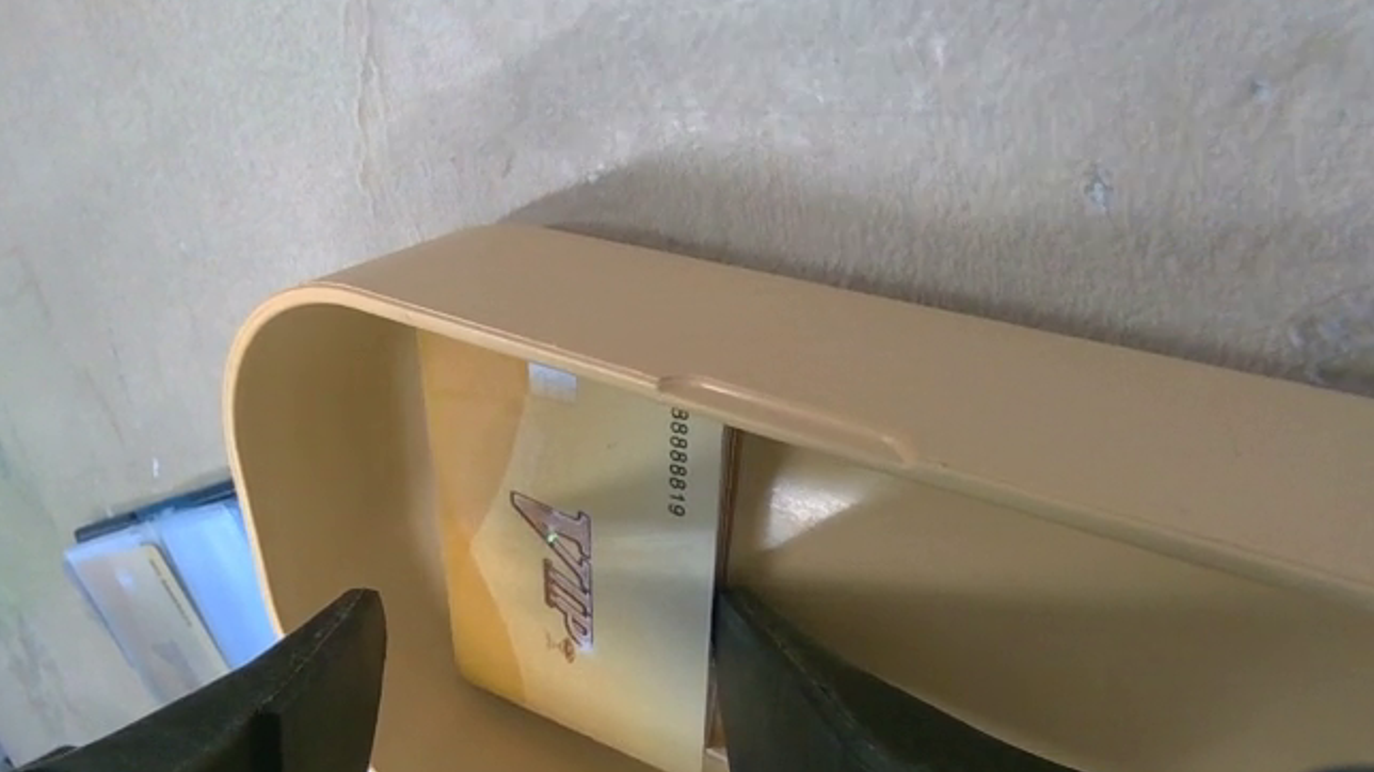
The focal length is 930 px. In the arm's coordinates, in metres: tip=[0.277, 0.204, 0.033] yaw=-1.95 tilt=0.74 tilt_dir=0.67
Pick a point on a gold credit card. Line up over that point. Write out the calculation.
Gold credit card: at (583, 474)
Going straight down, the gripper lands at: (580, 582)
Gap right in the image ≈ 0.001 m
Gap up in the image ≈ 0.021 m
Image right, in the arm's axes = (cos(yaw), sin(yaw)) = (cos(-1.95), sin(-1.95)) = (-0.370, -0.929)
Image up, in the arm's axes = (-sin(yaw), cos(yaw)) = (0.929, -0.370)
Move = gap right × image right + gap up × image up = 0.001 × (-0.370, -0.929) + 0.021 × (0.929, -0.370) = (0.019, -0.009) m
Target = tip + move = (0.277, 0.204) + (0.019, -0.009) = (0.296, 0.195) m
Length of the move = √(0.019² + (-0.009)²) = 0.021 m
Lined up to begin with (within 0.02 m)? 0.021 ≥ 0.02, so no
